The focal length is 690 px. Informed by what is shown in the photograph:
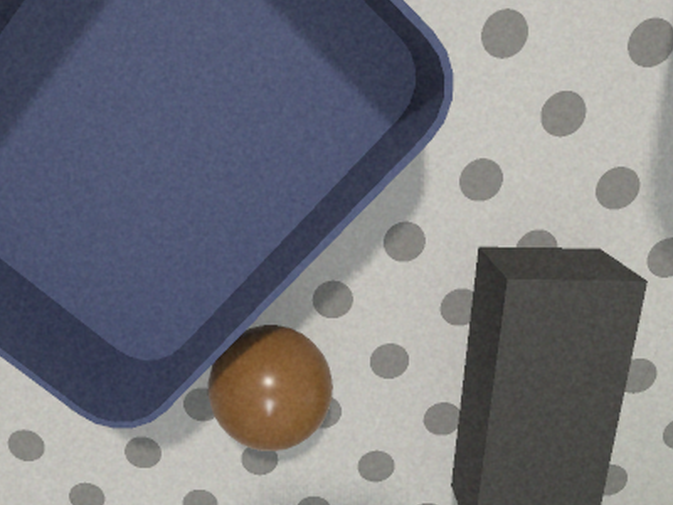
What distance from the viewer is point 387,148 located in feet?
0.684

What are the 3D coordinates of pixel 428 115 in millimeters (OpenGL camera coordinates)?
(25, 38, -195)

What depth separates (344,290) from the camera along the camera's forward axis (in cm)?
24.7

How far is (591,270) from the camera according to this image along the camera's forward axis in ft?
0.734

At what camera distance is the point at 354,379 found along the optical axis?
0.844ft

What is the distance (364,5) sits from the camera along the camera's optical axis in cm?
21.7

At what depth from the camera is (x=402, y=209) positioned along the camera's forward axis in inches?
9.42

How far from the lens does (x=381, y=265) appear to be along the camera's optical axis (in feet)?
0.803

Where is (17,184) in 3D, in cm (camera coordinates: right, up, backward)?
(-10.7, 2.3, -22.5)

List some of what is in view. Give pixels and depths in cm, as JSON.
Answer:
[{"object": "block", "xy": [542, 393], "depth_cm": 22.4}, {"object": "tray", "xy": [137, 132], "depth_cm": 22.3}, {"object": "ball", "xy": [271, 388], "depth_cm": 21.1}]

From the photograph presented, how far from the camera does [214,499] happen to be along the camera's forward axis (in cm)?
26.9
